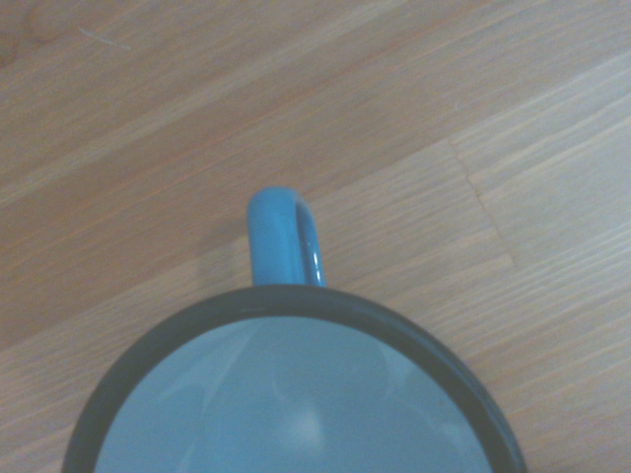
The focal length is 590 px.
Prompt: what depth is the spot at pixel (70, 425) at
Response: 0.203m

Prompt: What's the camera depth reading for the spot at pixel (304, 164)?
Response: 0.201m

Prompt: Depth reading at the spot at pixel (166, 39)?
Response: 0.211m

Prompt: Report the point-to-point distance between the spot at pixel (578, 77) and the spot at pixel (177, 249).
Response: 0.142m

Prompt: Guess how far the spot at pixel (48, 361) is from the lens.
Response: 0.207m

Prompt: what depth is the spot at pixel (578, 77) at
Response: 0.192m

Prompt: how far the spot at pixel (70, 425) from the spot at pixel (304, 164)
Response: 0.119m

